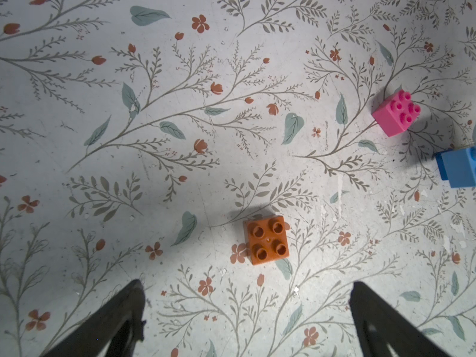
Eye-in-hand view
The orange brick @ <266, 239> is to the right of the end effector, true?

yes

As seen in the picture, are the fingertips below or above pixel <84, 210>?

The fingertips appear below pixel <84, 210> in the picture.

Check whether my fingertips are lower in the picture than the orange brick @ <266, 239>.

Yes.

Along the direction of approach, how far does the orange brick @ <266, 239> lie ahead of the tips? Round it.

Roughly 6 cm ahead of the tips.

